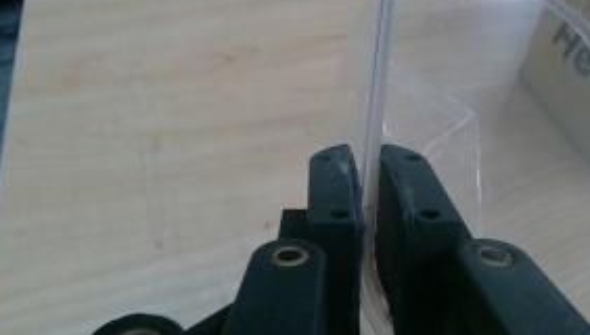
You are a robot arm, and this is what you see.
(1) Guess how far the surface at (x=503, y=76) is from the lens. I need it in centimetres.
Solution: The depth of the surface at (x=503, y=76) is 31.1cm.
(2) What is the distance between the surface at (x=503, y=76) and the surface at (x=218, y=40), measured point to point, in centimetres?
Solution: From the surface at (x=503, y=76) to the surface at (x=218, y=40) it is 20.6cm.
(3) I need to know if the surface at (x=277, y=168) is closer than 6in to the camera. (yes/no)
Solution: no
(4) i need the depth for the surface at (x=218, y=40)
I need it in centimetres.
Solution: The surface at (x=218, y=40) is at a depth of 33.7cm.
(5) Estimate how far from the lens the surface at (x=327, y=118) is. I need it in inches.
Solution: In camera coordinates, the surface at (x=327, y=118) has a depth of 11.3in.
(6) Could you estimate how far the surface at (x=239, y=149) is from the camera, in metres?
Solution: The surface at (x=239, y=149) has a depth from the camera of 0.270m.
